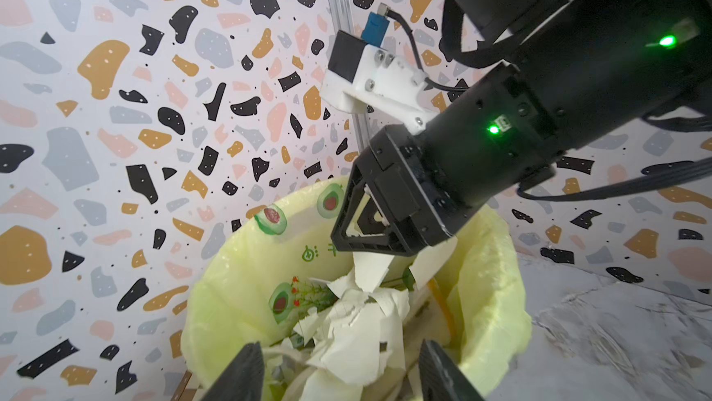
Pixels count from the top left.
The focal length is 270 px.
1. gripper pushed 4 centimeters where it points... still short of the takeout receipts at (354, 339)?
Yes
2. Determine the left-right offset of the takeout receipts at (354, 339) from the fingertips. Answer in centimetres.
Right: 1.1 centimeters
